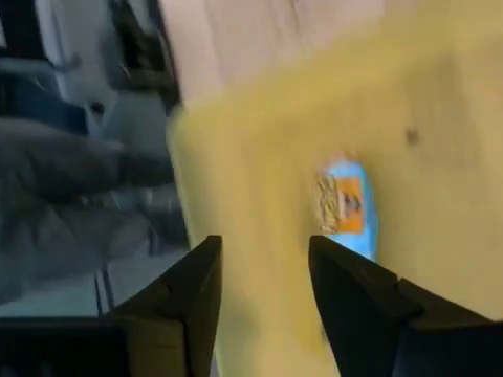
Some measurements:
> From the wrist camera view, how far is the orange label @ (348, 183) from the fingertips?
0.092 m in a straight line.
